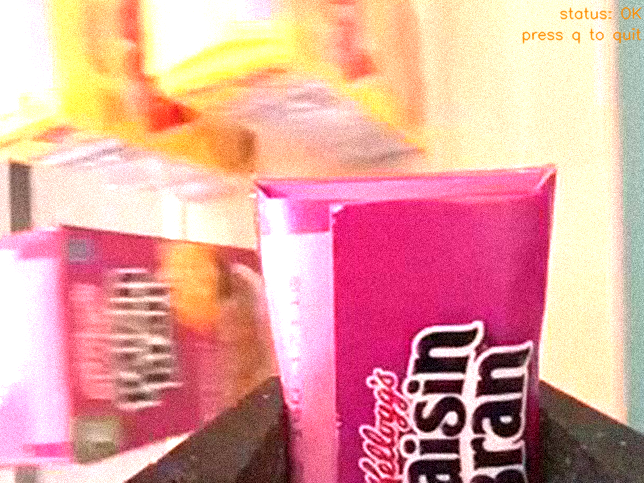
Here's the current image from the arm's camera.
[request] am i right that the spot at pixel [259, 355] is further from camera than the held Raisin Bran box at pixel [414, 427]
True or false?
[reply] True
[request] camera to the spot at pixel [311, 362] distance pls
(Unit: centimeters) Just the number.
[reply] 9.1
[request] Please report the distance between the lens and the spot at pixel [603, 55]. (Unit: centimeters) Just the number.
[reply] 25.8
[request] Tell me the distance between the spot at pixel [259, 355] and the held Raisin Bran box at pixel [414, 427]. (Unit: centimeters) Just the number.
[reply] 21.3
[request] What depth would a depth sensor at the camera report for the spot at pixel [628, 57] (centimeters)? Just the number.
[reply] 29.5
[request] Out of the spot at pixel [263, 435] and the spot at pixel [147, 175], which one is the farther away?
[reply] spot at pixel [147, 175]
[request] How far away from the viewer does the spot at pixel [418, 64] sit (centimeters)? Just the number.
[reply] 28.6
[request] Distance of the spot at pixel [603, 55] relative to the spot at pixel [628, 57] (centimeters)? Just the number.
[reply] 4.7
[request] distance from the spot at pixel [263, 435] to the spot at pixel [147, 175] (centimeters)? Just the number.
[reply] 21.3
